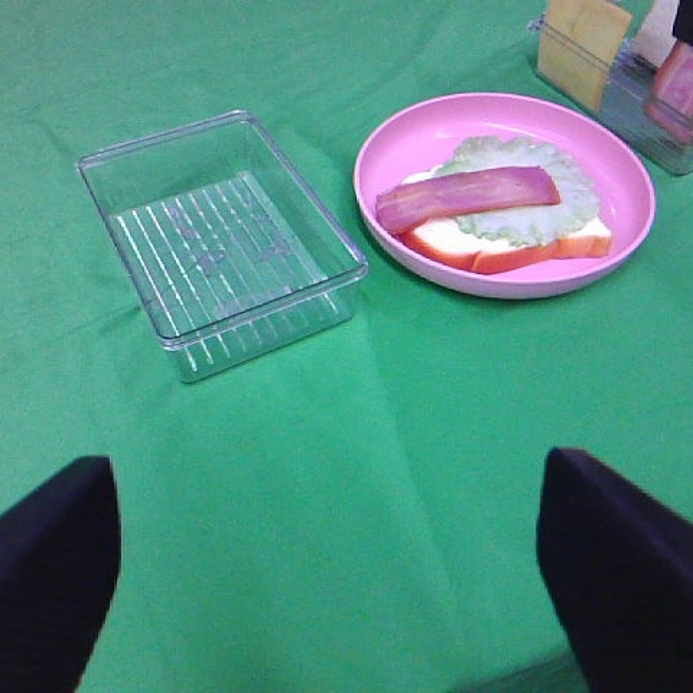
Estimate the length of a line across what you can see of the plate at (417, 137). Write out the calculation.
Actual span ~ 20.8 cm
Edges: (357, 195), (654, 195)
Span in pixels = 654 - 357 = 297 px
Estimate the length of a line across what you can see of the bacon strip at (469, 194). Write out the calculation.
Actual span ~ 12.8 cm
Edges: (375, 213), (552, 179)
Span in pixels = sqrt((552 - 375)**2 + (213 - 179)**2) = 180 px
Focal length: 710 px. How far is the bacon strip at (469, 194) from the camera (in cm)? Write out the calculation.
Distance from the camera = focal length * actual span / span in pixels = 710 * 12.8 / 180 = 50.5 cm
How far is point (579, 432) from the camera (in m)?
0.41
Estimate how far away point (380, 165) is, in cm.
54.7
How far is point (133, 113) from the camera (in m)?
0.62
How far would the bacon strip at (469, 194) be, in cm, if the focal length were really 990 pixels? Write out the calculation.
Distance from the camera = focal length * actual span / span in pixels = 990 * 12.8 / 180 = 70.4 cm
